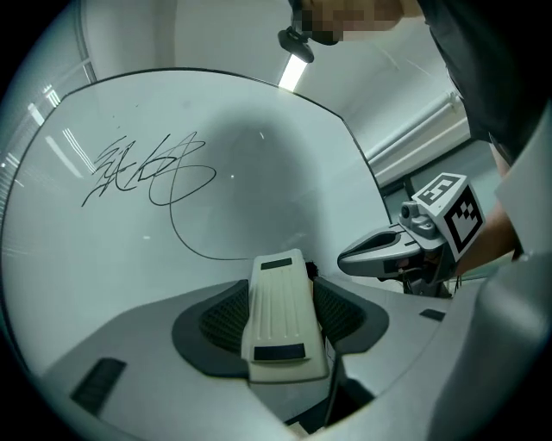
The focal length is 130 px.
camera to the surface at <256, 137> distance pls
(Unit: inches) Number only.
9.5
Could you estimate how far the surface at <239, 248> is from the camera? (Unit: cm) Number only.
16.4
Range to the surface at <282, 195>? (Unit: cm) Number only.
22.2
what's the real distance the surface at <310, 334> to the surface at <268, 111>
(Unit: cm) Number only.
43.5
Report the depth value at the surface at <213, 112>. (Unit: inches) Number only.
8.4
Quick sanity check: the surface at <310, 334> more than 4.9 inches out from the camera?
Nope
